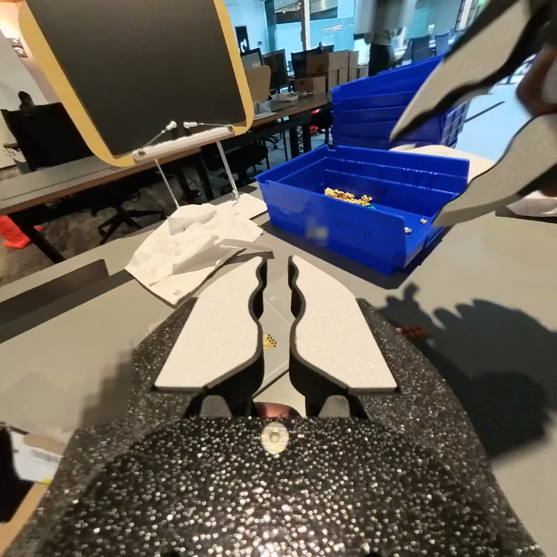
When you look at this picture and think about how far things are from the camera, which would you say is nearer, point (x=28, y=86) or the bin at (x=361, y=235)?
The bin at (x=361, y=235) is closer to the camera.

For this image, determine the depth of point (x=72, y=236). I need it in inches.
I'd say 96.7 in.

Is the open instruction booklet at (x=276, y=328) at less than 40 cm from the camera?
yes

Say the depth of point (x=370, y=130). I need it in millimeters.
The camera is 624 mm from point (x=370, y=130).

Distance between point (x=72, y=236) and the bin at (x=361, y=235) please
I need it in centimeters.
Roughly 314.0 cm.

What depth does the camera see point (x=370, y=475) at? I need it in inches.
Point (x=370, y=475) sits about 1.7 in away.

